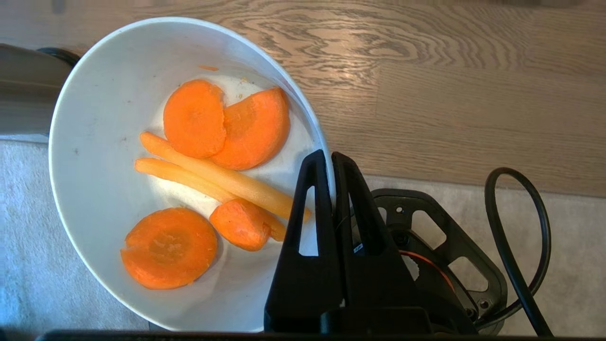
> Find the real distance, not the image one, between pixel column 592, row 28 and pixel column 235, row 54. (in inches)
Approximately 35.2 inches.
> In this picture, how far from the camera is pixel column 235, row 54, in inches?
Close to 4.8 inches.
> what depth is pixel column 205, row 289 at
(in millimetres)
About 143 millimetres from the camera.
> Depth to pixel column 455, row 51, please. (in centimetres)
Pixel column 455, row 51 sits about 69.6 centimetres away.
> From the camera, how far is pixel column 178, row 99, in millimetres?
That's 143 millimetres.
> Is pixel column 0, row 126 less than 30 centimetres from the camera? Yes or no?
no
